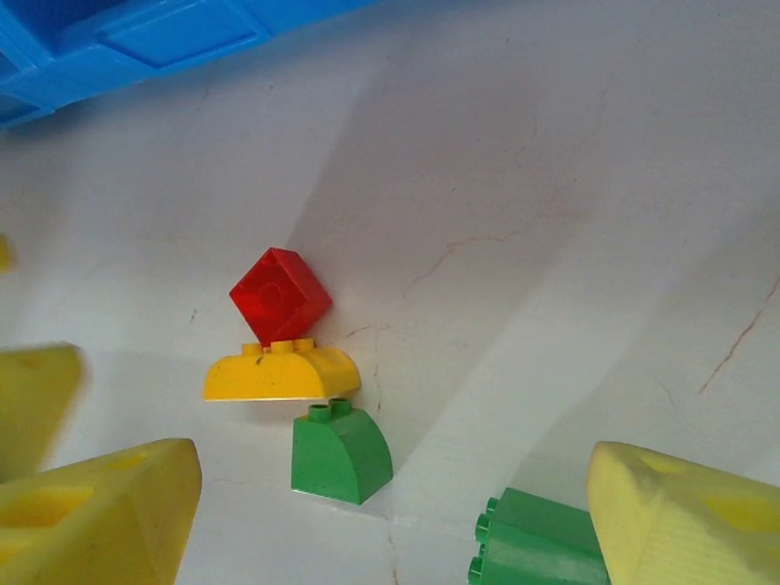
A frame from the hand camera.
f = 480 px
> Which gripper side, right or left, should face the red square brick near (282, 296) for a sideways push, as the camera sees it?
Left.
> If the green studded brick near (536, 541) were in the middle of the frame, which direction, right or left, would the camera turn to put the red square brick near (282, 296) there instead?
Left.
> If arms enter from the left and right edges of the photo and the nearer arm always does the grasp, should the right arm take the green studded brick near (536, 541)?
Yes.
